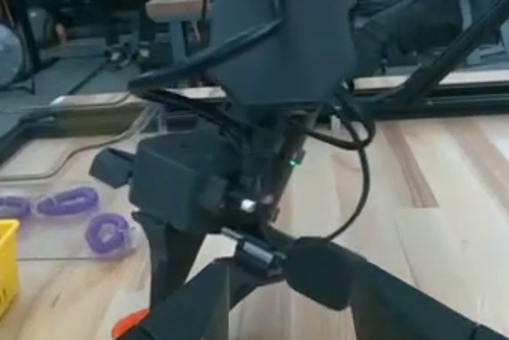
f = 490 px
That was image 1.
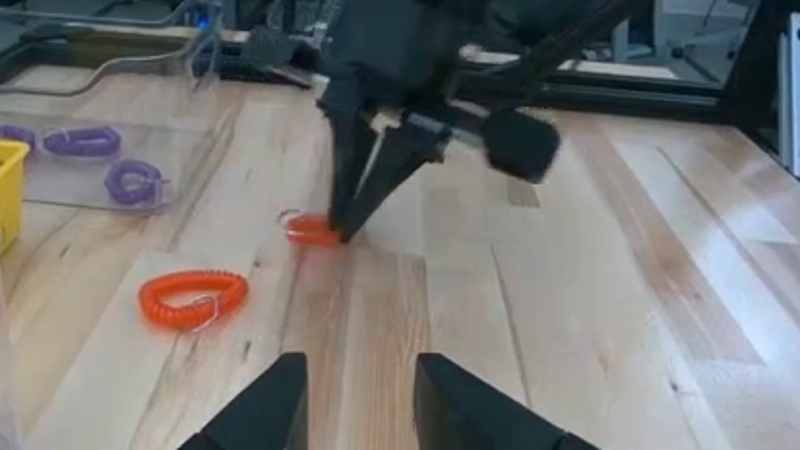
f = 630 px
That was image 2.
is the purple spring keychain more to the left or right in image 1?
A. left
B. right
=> A. left
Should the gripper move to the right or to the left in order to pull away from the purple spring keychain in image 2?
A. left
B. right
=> B. right
